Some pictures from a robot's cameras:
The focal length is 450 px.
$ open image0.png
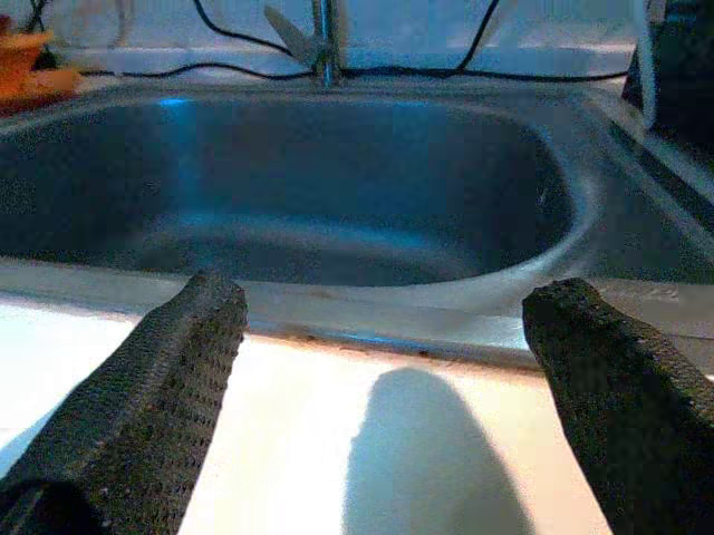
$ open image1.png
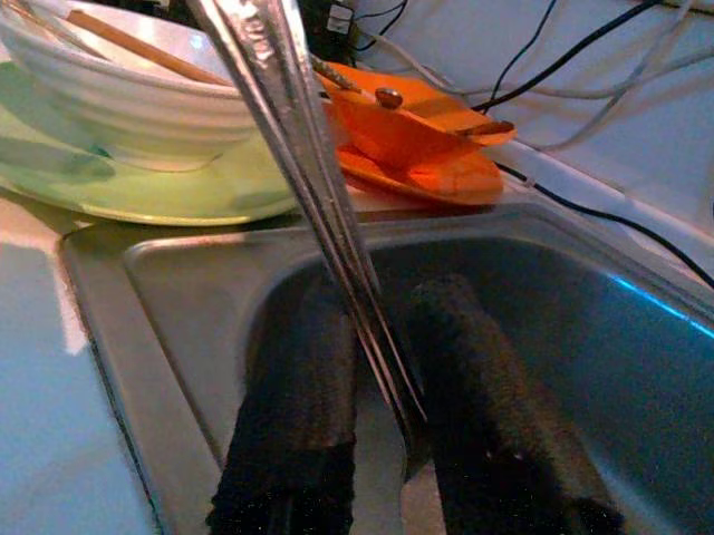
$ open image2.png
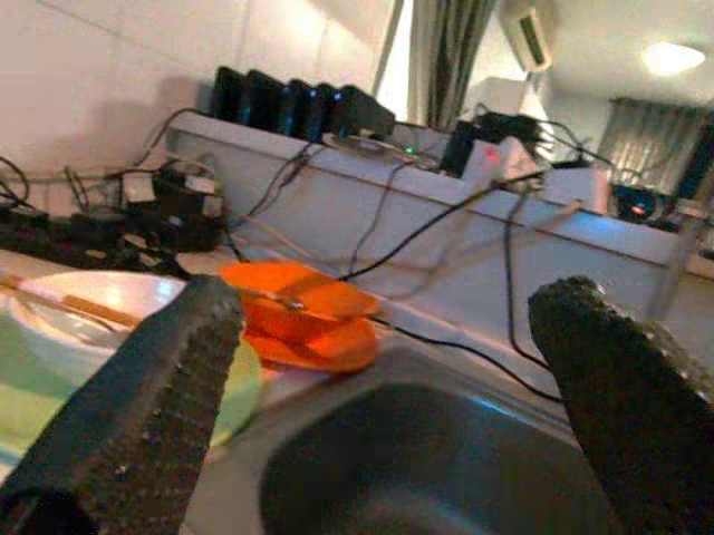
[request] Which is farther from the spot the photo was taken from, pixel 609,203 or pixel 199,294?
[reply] pixel 609,203
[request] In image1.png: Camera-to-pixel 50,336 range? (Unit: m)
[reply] about 0.151 m
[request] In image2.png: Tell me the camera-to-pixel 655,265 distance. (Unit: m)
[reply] about 0.475 m
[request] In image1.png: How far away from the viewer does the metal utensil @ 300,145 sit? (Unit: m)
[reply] about 0.071 m
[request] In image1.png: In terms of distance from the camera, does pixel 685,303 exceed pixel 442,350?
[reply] yep
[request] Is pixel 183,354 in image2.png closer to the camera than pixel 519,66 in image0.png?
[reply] yep
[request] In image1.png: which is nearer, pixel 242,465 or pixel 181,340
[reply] pixel 242,465
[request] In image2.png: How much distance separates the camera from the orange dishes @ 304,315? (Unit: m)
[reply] about 0.463 m
